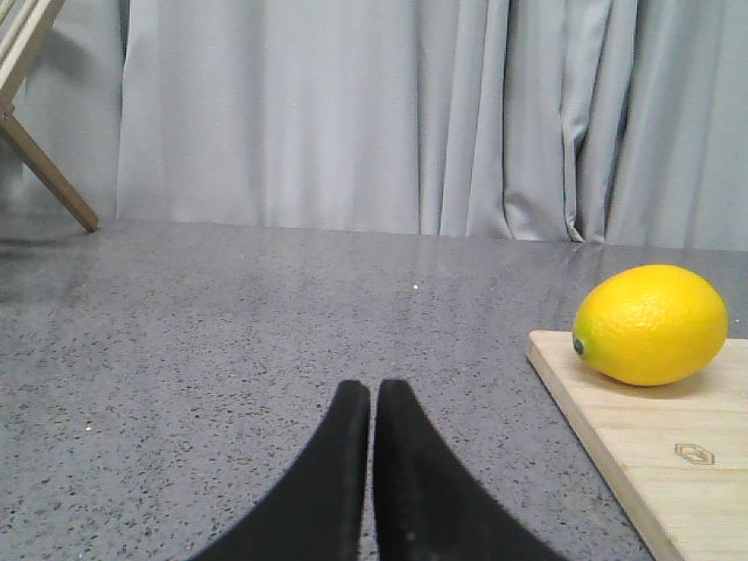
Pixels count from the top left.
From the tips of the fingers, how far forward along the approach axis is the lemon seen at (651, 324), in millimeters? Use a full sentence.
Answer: Along the tool axis, the lemon seen at (651, 324) sits beyond the tool tip by 173mm.
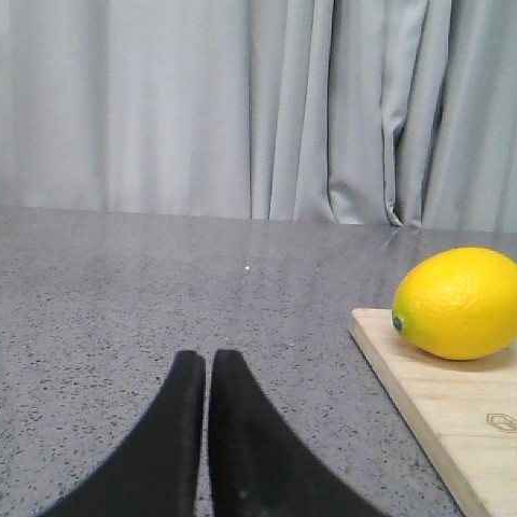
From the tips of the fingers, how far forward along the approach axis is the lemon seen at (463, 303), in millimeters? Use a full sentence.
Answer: Along the tool axis, the lemon seen at (463, 303) sits beyond the tool tip by 172mm.
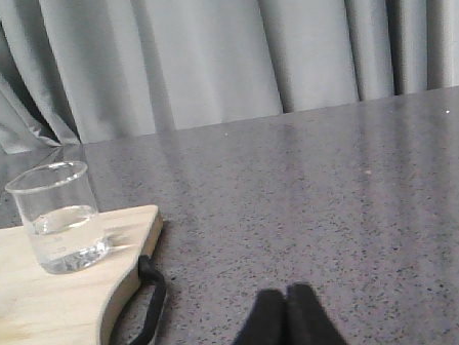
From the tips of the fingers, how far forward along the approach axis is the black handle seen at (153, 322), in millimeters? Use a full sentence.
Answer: Along the tool axis, the black handle seen at (153, 322) sits beyond the tool tip by 130mm.
